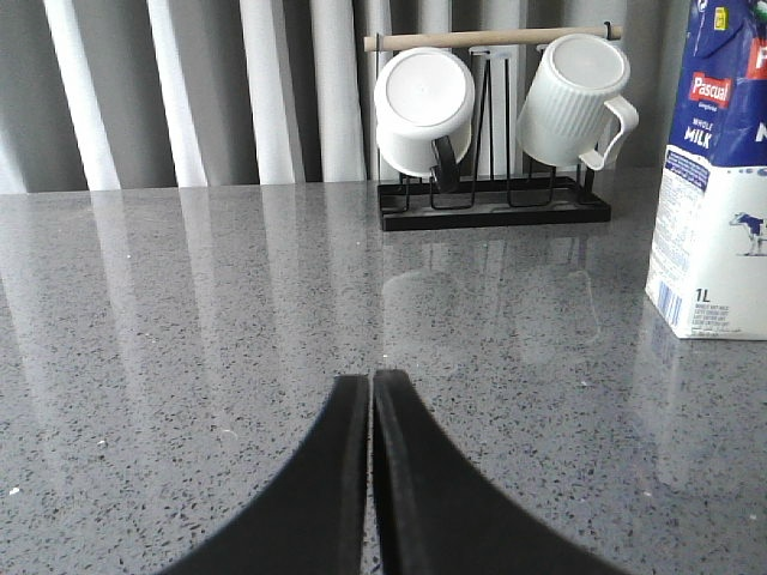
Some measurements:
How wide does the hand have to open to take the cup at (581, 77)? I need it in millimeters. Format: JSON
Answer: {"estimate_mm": 98}
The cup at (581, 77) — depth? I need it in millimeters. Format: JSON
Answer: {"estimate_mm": 509}
